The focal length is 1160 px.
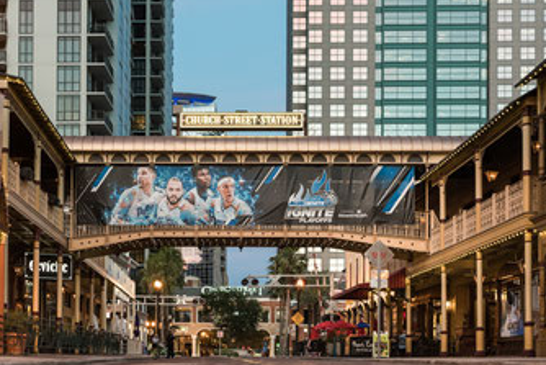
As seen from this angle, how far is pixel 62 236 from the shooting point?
42215mm

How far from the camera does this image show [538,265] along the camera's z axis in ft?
97.8

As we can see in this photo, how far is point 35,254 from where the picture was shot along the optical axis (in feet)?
123

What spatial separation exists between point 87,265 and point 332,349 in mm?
11514

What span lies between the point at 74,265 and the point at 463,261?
15677 millimetres

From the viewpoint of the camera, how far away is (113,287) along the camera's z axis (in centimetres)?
7060

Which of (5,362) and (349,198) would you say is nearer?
(5,362)

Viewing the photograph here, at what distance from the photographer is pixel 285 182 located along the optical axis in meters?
43.7

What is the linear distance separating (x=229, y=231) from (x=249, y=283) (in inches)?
1131

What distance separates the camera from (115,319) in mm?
73069

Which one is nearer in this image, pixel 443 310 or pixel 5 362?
pixel 5 362

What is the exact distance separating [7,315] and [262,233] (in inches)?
570

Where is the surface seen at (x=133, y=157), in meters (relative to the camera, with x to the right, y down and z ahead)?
(-5.27, -0.92, 43.50)

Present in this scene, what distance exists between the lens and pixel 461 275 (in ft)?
148

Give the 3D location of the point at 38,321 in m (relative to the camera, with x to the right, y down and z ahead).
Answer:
(-7.11, 4.22, 34.90)

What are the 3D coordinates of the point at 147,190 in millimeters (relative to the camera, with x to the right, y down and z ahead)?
(-4696, 309, 43401)

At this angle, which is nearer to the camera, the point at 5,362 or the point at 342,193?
the point at 5,362

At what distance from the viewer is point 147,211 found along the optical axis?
4335 cm

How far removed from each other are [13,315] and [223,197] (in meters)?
13.6

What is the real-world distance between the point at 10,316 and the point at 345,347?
20895mm

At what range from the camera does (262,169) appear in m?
43.6
